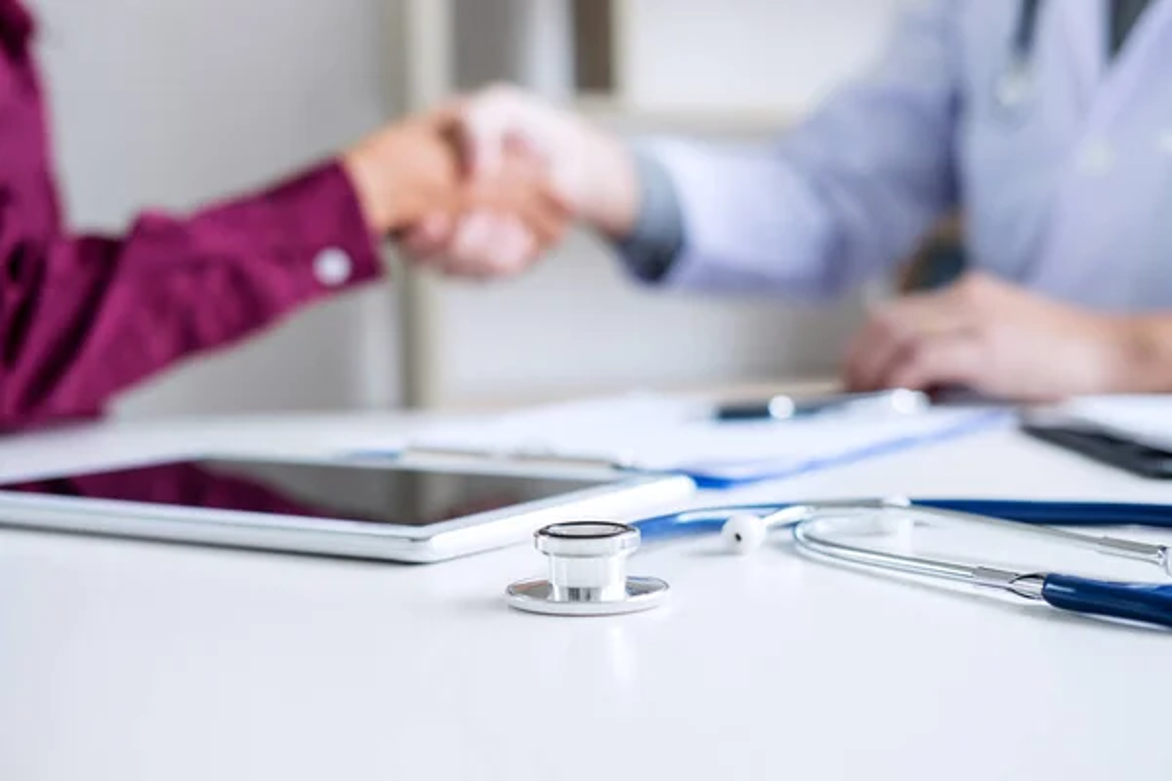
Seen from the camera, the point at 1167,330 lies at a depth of 4.2 feet.
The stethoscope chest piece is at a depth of 2.3 feet.
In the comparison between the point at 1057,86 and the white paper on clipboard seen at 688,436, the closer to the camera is the white paper on clipboard seen at 688,436.
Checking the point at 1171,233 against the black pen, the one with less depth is the black pen.
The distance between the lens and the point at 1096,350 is 4.1 feet.
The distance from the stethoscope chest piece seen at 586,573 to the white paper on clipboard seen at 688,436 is 1.0 feet.
